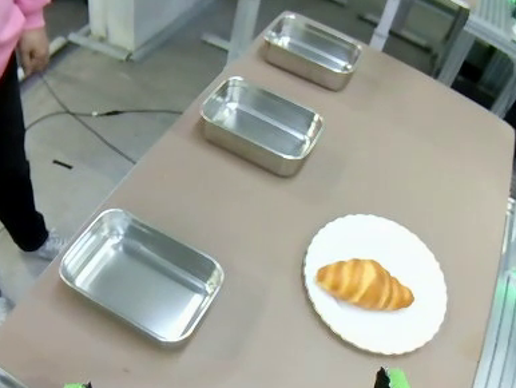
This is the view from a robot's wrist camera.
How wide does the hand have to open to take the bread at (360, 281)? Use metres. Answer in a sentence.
A grasp on the bread at (360, 281) requires a jaw opening of about 0.066 m.
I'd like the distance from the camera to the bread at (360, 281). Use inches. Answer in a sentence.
The bread at (360, 281) has a depth from the camera of 24.6 in.
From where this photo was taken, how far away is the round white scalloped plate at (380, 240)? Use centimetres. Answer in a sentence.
The round white scalloped plate at (380, 240) sits 69.9 cm from the camera.
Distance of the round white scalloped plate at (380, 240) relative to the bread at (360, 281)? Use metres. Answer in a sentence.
The segment joining the bread at (360, 281) and the round white scalloped plate at (380, 240) has a length of 0.112 m.
